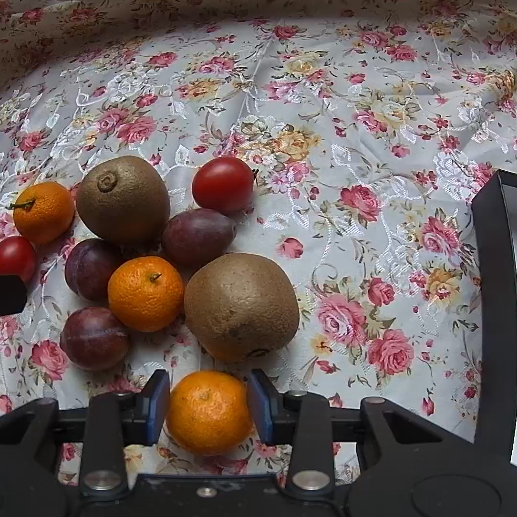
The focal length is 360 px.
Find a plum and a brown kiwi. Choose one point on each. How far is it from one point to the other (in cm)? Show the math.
Plum: at (94, 341), depth ~ 18.0 cm
Brown kiwi: at (240, 302), depth ~ 15.5 cm
Gap in the image plane ~ 7.7 cm
Depth gap = 18.0 - 15.5 = 2.5 cm
Straight-line distance = sqrt(gap in the image plane**2 + depth gap**2) = sqrt(7.7**2 + 2.5**2) = 8.1 cm
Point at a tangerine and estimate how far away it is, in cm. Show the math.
Pixel: (145, 289)
Edge pixels: (145, 256), (145, 332)
Size in pixels = 332 - 256 = 76 px
Physical size ~ 4.0 cm
Depth = focal length * physical size / size in pixels = 360 * 4.0 / 76 = 18.9 cm
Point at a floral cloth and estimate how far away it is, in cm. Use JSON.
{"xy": [372, 100], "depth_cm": 22.1}
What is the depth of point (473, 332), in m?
0.17
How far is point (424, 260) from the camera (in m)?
0.18
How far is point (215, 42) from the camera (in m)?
0.26
